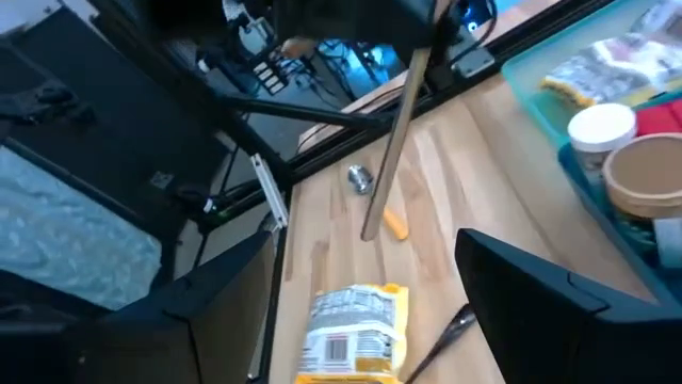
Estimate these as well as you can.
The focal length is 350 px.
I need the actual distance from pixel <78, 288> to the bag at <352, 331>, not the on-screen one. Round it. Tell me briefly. 2.22 m
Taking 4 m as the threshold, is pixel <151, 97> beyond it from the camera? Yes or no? No.
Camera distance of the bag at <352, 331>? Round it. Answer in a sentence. The depth is 0.38 m.
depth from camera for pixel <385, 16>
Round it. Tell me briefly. 0.13 m.
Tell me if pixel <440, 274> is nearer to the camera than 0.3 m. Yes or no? No.
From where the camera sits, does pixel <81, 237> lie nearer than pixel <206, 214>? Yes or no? No.
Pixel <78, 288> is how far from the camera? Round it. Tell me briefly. Somewhere near 1.96 m.
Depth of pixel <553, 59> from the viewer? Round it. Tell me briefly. Roughly 0.47 m.
